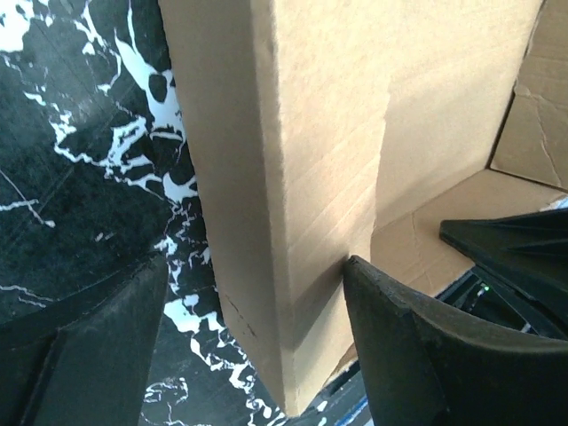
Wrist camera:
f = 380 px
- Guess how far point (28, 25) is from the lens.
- About 0.097 m.
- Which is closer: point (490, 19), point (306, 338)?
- It's point (306, 338).
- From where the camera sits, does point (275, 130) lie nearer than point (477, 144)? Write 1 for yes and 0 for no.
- 1
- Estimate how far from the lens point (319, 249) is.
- Point (319, 249) sits about 0.122 m away.
